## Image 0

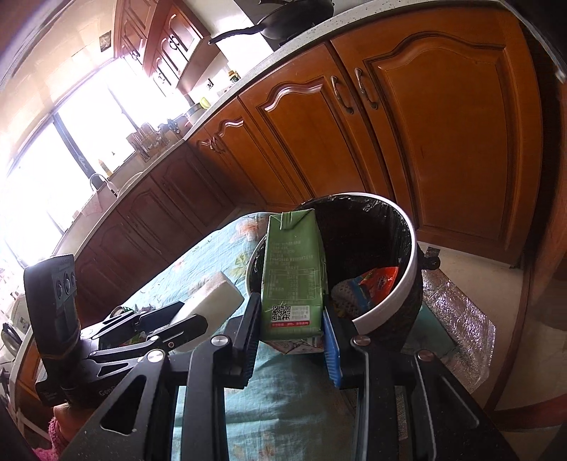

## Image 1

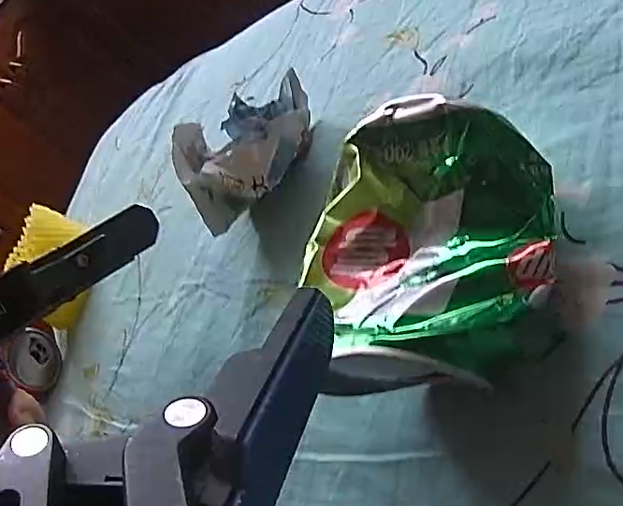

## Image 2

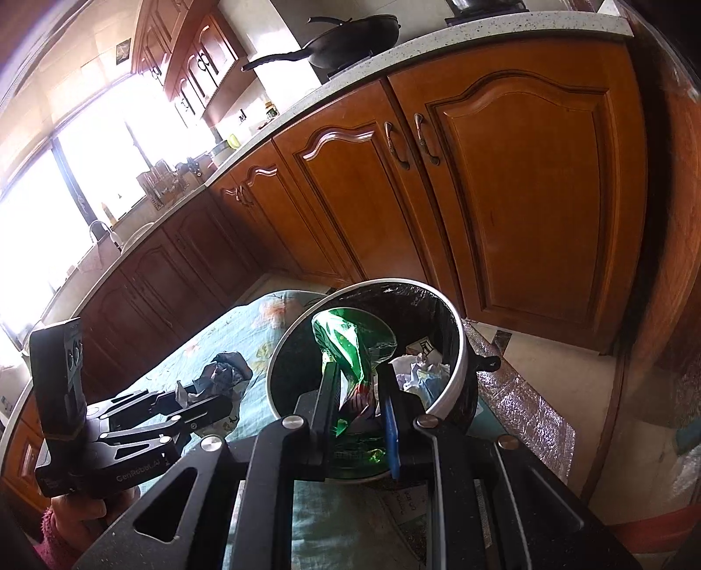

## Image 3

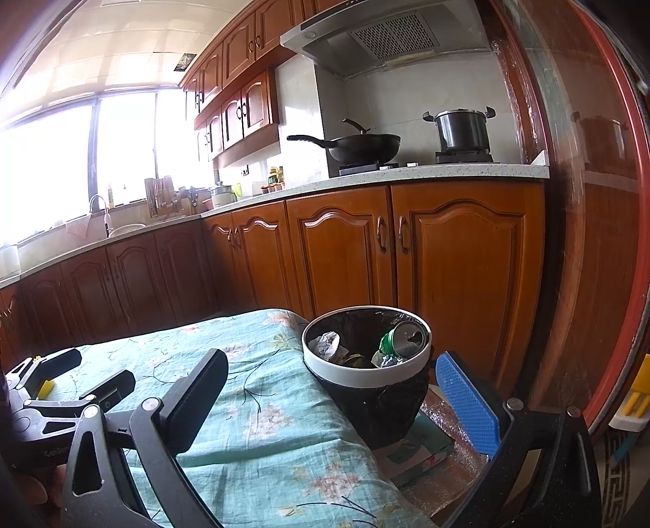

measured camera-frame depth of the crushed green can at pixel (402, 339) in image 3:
13.1 inches.
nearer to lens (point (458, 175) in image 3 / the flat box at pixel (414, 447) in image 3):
The flat box at pixel (414, 447) in image 3.
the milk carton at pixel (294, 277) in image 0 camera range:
4.8 inches.
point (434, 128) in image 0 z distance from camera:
14.4 inches.
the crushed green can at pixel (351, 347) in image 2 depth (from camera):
4.9 inches.
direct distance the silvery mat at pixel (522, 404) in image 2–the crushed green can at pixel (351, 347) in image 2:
16.8 inches.
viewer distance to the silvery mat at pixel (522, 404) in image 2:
15.2 inches.
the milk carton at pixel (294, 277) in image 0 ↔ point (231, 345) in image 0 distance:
2.2 inches.
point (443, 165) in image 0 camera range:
16.4 inches.
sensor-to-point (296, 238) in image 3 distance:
39.5 inches.
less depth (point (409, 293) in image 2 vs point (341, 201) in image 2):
Point (409, 293) in image 2.
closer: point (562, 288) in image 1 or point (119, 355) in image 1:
Point (562, 288) in image 1.
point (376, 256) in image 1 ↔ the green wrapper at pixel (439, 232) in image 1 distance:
0.8 inches.
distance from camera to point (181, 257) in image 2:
52.3 inches.
